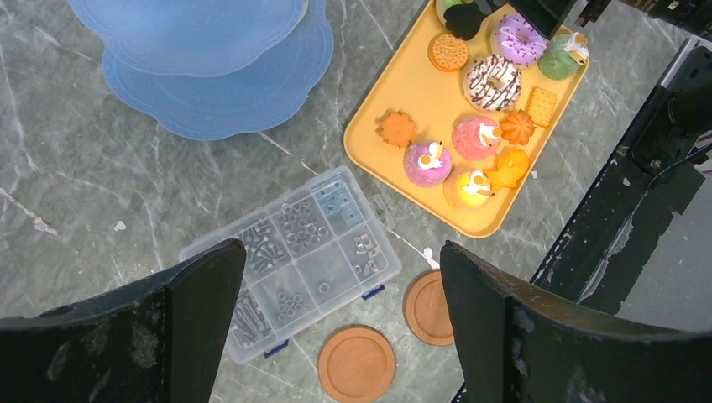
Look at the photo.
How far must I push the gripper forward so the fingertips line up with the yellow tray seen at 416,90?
I'd say 31.6 cm.
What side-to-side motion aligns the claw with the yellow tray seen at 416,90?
Roughly 8.0 cm to the right.
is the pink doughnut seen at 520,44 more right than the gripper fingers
yes
